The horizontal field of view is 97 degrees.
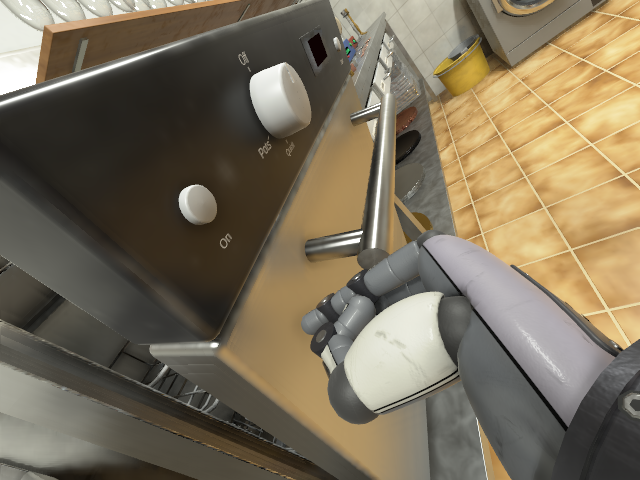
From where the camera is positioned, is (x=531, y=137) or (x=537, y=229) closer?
(x=537, y=229)

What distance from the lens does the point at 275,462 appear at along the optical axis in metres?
0.33

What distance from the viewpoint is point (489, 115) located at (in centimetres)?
188.0

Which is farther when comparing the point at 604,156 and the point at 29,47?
the point at 604,156

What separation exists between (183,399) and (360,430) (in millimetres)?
632

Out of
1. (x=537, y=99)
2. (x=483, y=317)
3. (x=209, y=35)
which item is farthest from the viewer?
(x=537, y=99)

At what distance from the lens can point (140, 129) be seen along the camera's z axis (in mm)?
100

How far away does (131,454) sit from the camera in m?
0.56

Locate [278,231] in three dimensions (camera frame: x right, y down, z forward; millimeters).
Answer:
(-26, -5, 177)

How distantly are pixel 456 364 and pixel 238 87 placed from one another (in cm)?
16.6

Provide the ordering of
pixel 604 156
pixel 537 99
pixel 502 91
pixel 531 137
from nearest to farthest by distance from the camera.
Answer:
pixel 604 156 → pixel 531 137 → pixel 537 99 → pixel 502 91

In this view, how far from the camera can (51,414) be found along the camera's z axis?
1.221 ft

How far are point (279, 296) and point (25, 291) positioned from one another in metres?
0.37

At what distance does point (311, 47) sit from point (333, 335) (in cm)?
28.2

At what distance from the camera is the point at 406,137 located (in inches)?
74.10

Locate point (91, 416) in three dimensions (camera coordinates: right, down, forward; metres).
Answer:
(-0.248, 0.191, 0.309)

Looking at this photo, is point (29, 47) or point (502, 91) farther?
point (502, 91)

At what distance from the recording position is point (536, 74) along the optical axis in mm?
1794

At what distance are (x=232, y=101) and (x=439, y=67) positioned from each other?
2900mm

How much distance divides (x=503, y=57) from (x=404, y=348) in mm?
2847

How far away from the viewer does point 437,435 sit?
0.55 m

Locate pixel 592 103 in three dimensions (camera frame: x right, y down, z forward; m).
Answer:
(1.264, -0.633, 1.320)

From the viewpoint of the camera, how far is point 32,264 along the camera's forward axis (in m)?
0.10
